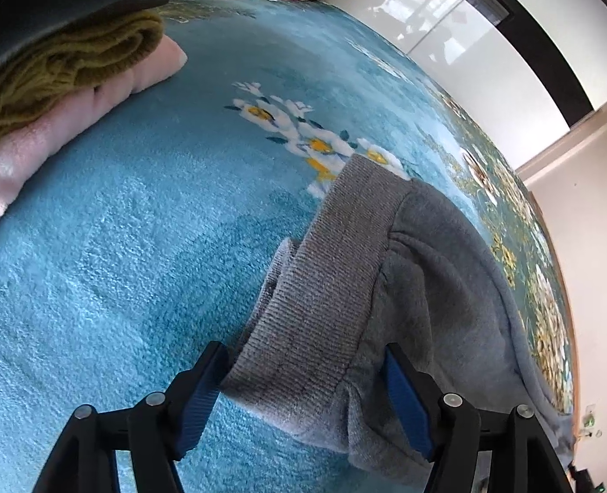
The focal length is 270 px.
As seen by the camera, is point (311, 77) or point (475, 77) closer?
point (311, 77)

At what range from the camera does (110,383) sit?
0.09 metres

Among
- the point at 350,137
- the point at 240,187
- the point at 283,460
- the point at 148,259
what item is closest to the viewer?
the point at 283,460

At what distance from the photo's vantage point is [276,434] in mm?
107

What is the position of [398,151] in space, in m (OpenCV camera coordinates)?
(0.122, -0.124, 0.319)

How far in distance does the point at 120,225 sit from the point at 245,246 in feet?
0.24

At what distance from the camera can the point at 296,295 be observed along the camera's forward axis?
0.12m

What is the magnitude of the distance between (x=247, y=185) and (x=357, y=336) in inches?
4.75

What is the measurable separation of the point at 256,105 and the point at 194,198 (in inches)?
5.33

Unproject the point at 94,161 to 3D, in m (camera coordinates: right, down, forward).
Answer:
(-0.132, -0.059, 0.129)

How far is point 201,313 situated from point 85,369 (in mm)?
66

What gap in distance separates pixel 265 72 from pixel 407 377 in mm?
332

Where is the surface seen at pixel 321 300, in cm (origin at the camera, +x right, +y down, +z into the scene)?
(0.8, 2.4, 11.7)

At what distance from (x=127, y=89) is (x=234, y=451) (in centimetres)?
24.2

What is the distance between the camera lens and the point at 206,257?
0.453 feet

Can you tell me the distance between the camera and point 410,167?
311mm

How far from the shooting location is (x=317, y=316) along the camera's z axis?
0.11 m

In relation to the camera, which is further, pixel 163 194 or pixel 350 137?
pixel 350 137

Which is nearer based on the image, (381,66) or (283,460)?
(283,460)

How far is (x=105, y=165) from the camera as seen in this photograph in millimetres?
132

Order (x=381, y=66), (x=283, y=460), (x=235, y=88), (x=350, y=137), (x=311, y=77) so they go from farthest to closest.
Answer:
(x=381, y=66) > (x=311, y=77) > (x=350, y=137) > (x=235, y=88) > (x=283, y=460)

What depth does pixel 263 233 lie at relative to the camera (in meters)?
0.16

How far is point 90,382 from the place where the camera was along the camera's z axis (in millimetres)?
80
